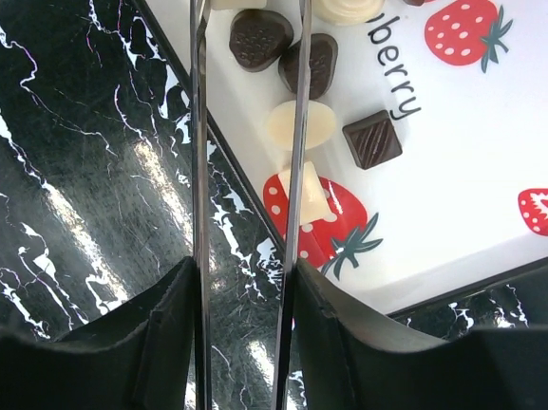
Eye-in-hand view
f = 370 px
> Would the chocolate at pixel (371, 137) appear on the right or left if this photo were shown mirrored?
left
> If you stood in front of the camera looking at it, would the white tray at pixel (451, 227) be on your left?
yes
